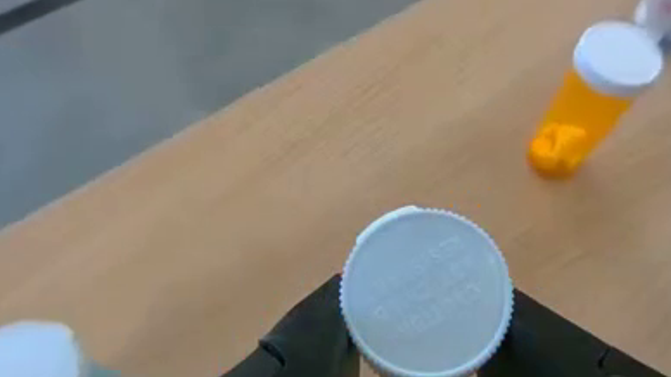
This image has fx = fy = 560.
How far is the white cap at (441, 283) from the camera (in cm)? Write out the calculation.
Actual size ≈ 2.7 cm
Edge pixels: (357, 347), (494, 244)
Apparent size = sqrt((494 - 357)^2 + (347 - 244)^2) = 171 px
Depth = focal length * actual size / apparent size = 560 * 2.7 / 171 = 8.8 cm
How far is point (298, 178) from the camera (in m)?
0.213
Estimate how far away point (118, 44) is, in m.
1.422
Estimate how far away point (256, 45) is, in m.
1.433
